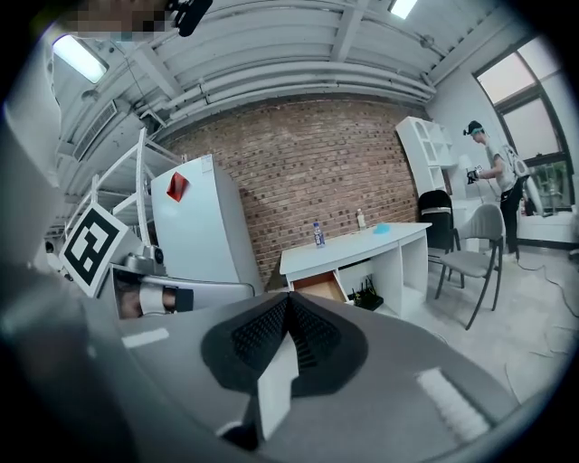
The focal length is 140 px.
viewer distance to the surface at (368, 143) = 1.34 metres.
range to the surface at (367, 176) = 1.34 metres.
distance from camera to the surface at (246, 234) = 1.18 metres.
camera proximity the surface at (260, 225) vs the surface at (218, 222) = The surface at (218, 222).
